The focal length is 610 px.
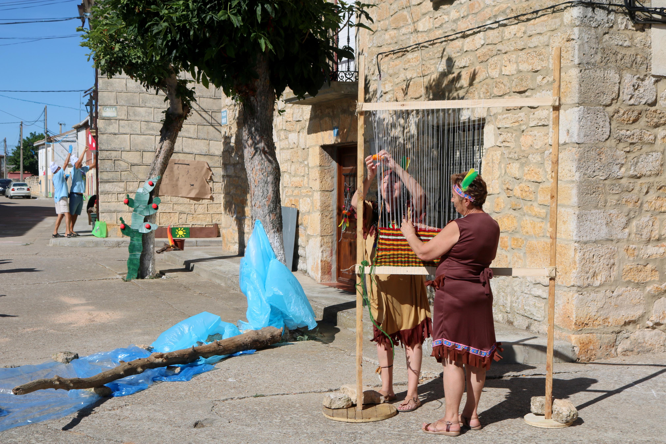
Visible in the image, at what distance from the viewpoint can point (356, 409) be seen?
12.2 feet

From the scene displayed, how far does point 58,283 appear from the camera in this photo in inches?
336

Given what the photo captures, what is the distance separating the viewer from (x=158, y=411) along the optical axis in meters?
3.78

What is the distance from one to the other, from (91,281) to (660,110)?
7.45 meters

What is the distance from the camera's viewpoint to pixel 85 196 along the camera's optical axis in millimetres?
36312

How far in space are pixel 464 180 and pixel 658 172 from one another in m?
2.75

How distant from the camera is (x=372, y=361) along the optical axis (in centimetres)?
499

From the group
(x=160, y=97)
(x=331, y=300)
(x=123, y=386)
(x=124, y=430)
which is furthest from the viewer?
(x=160, y=97)

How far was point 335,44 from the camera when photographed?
735 cm

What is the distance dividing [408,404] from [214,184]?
11243 millimetres

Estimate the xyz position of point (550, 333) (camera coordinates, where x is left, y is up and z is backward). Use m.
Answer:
(-1.29, -0.67, -3.62)

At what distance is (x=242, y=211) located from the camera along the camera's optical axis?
11.7 metres

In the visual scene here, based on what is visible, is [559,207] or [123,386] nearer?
[123,386]

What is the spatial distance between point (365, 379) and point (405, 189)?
154 centimetres

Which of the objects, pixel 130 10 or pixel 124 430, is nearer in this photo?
pixel 124 430

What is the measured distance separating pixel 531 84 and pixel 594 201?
3.92 ft

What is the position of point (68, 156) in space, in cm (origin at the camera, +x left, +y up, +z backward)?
(544, 134, -1248)

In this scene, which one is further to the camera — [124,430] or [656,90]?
[656,90]

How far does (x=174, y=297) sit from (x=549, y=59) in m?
5.24

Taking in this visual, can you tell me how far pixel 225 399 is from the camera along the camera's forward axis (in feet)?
13.2

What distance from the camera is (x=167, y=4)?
5484 mm

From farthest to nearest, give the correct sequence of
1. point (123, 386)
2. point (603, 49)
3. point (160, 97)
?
point (160, 97), point (603, 49), point (123, 386)

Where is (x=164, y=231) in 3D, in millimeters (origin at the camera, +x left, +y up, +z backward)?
(3437, -198, -12391)
